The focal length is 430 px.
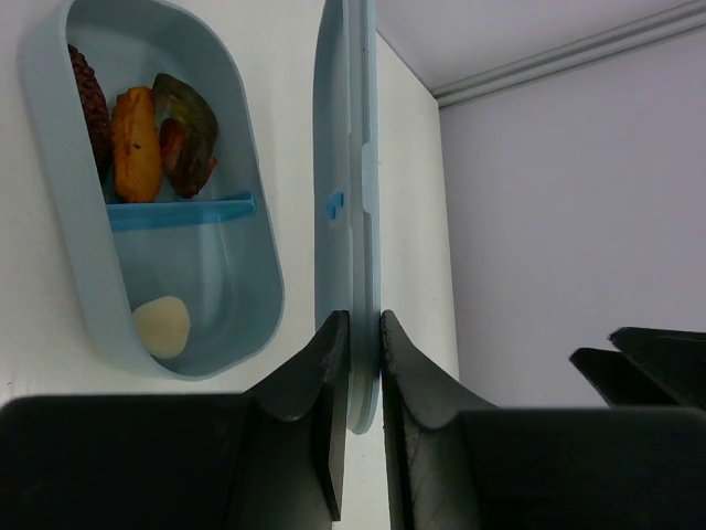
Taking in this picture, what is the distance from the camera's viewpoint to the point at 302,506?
6.5cm

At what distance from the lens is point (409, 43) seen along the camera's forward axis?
0.588m

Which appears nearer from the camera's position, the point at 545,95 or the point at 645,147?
the point at 645,147

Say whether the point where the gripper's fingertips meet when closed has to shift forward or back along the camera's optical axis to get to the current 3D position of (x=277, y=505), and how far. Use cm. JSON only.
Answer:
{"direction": "back", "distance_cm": 9.6}

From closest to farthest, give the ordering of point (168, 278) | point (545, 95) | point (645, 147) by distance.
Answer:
point (168, 278) → point (645, 147) → point (545, 95)

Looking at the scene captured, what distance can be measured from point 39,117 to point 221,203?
0.294 feet

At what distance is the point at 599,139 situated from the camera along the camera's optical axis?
2.023 feet

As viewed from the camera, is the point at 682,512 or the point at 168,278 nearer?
the point at 682,512

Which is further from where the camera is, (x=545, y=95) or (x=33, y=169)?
(x=545, y=95)

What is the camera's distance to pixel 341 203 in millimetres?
155

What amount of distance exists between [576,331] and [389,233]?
1.072ft

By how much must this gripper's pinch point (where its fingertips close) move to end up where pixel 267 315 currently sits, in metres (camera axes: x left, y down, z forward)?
(0.057, 0.011, 0.114)

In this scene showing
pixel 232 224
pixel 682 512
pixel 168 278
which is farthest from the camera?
pixel 232 224

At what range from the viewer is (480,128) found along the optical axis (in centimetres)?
70.7

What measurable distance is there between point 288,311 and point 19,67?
0.691 ft

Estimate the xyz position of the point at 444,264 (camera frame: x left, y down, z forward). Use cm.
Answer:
(-12.7, -0.2, 64.4)

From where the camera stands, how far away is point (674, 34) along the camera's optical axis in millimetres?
572

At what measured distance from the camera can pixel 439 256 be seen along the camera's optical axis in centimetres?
63.4

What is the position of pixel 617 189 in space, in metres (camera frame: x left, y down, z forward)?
(-0.364, -0.107, 0.601)

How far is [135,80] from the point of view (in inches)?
9.32

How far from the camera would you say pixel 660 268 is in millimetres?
569

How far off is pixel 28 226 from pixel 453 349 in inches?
21.92

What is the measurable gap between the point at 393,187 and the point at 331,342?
428mm

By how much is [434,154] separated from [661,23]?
33.6 centimetres

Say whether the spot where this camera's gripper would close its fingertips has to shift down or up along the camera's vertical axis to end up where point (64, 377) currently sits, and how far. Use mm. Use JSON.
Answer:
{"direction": "down", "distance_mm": 31}

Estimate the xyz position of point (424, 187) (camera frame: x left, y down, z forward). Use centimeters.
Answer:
(-9.3, -11.1, 61.2)

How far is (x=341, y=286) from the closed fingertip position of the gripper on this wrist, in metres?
0.015
